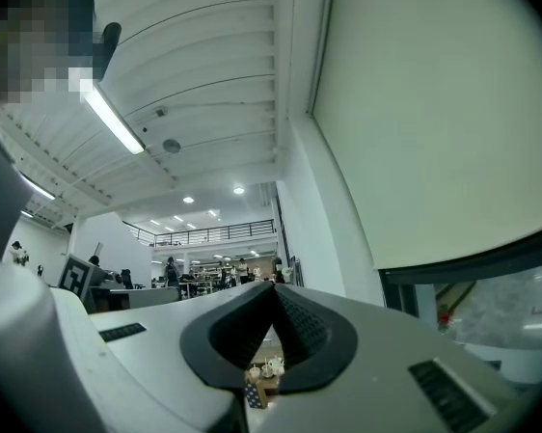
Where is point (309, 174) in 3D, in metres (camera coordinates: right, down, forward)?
(0.275, -0.307, 1.004)

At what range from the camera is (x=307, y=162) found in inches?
39.46

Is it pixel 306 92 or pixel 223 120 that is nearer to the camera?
pixel 306 92

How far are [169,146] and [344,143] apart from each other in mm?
1540

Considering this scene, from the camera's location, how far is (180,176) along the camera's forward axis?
212.9 centimetres

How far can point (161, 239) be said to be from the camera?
3.94 m

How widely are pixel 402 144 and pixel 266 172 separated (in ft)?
6.23

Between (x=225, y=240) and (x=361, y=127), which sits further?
(x=225, y=240)

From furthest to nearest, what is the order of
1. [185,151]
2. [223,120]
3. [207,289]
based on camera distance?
[207,289] → [185,151] → [223,120]

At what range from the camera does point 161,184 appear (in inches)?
81.07

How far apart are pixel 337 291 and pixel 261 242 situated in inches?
130.98

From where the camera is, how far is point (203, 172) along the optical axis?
2.12 metres

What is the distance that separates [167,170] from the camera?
6.286ft

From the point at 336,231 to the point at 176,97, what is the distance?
5.852ft

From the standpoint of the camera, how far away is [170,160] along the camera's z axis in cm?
175.5

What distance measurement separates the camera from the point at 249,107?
128.5cm

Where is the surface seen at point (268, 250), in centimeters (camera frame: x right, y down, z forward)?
(-7.0, 94.5, 400.0)

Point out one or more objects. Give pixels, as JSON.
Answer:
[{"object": "blind", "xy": [452, 111]}]
